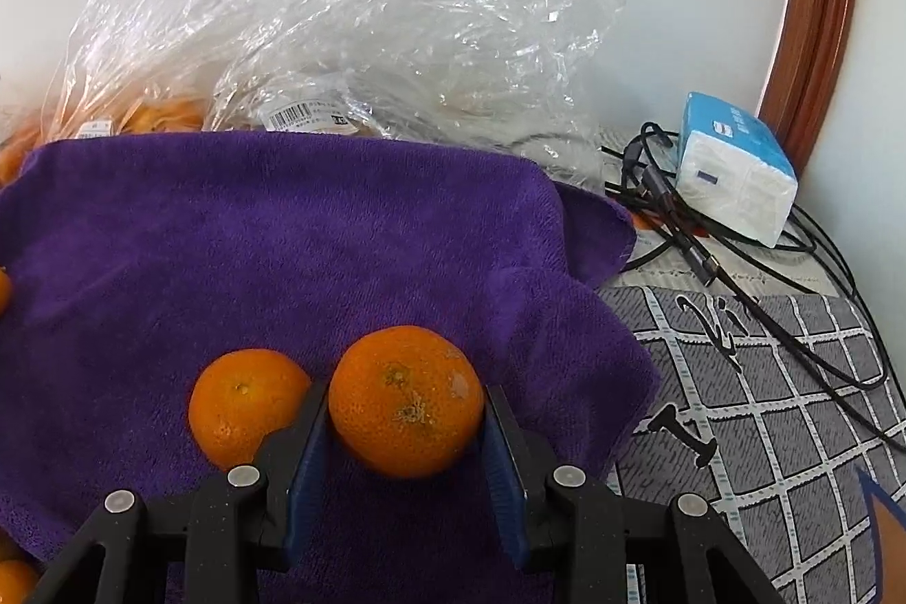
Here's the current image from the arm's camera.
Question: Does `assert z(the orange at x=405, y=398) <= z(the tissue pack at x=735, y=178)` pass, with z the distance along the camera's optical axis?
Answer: yes

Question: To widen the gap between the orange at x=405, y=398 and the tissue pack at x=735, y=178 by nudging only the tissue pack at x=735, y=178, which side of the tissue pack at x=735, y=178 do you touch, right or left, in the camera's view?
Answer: left

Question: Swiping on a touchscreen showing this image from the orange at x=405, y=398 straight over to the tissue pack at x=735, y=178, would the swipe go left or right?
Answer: right

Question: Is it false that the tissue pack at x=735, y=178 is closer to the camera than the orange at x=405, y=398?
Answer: yes

